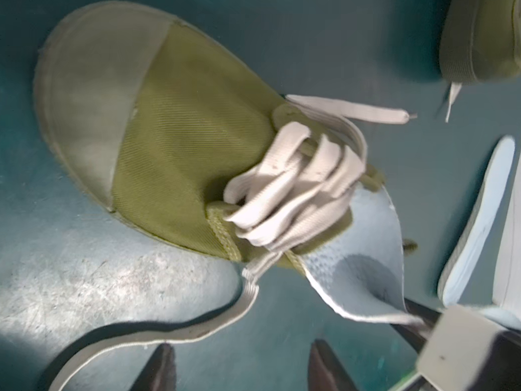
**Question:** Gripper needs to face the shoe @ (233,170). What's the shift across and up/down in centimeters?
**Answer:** left: 0.3, then up: 1.9

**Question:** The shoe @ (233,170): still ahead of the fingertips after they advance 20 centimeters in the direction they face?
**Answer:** No.

